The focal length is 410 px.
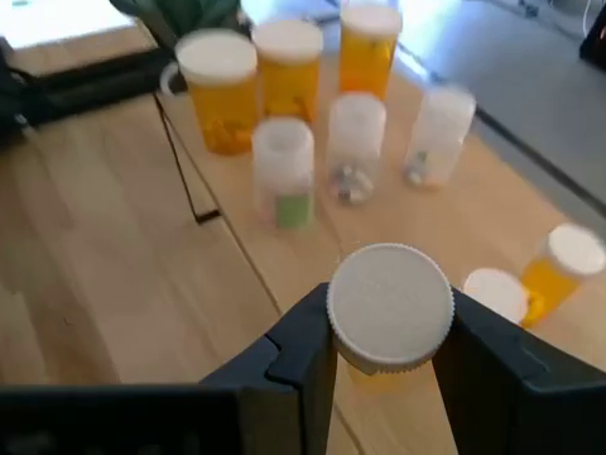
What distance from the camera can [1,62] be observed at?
519mm

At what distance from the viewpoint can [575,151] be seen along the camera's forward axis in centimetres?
176.3

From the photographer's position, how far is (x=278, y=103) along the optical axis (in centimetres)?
28.6

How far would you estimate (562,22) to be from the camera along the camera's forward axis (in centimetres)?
245.2

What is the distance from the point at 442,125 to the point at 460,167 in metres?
0.061

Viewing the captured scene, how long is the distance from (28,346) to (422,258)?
377 millimetres

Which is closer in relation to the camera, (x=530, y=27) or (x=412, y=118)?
(x=412, y=118)

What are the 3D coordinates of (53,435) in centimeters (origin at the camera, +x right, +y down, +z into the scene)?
(-2.2, 1.8, 3.8)

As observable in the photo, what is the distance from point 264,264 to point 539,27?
299.0cm

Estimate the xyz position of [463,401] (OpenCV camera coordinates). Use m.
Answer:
(0.031, 0.034, 0.076)

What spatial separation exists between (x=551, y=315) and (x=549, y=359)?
18.6 cm

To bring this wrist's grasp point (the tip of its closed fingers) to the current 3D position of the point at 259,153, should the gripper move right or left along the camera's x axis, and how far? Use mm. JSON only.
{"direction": "left", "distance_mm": 43}

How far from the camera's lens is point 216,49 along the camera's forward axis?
0.811 feet

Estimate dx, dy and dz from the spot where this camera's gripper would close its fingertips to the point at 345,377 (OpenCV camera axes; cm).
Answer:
(-0.2, 5.4, 8.9)

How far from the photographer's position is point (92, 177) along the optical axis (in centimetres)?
46.9

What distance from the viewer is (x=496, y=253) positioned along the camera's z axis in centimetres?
23.9

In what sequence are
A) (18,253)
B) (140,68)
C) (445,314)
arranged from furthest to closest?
(140,68)
(18,253)
(445,314)

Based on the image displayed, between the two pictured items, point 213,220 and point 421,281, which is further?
point 213,220

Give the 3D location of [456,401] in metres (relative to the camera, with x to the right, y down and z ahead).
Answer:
(0.031, 0.035, 0.080)

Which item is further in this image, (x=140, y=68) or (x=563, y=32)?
(x=563, y=32)

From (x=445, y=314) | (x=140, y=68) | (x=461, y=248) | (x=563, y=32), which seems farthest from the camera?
(x=563, y=32)

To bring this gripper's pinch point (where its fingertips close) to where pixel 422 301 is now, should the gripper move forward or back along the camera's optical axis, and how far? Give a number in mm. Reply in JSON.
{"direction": "back", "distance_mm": 24}

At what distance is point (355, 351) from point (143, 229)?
38.8 centimetres

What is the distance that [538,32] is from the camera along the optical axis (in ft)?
7.923

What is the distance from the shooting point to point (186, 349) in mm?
354

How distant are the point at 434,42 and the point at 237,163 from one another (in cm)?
240.0

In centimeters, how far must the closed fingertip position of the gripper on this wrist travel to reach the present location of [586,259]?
11.4
